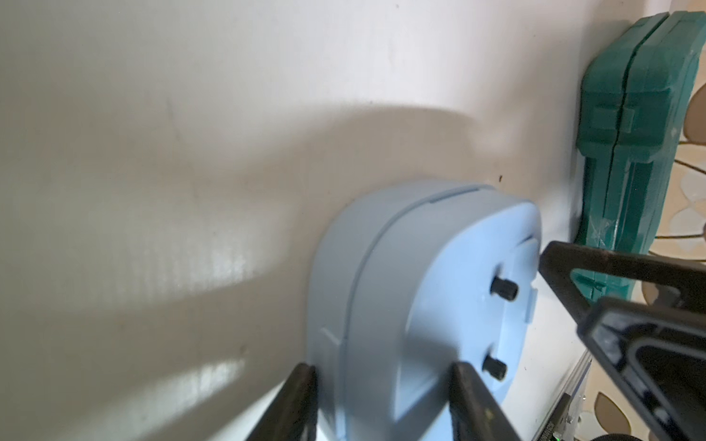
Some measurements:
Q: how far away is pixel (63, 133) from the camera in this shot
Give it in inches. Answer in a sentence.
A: The camera is separated from pixel (63, 133) by 2.2 inches.
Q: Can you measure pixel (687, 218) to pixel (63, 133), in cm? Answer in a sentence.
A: The estimated distance from pixel (63, 133) to pixel (687, 218) is 74.0 centimetres.
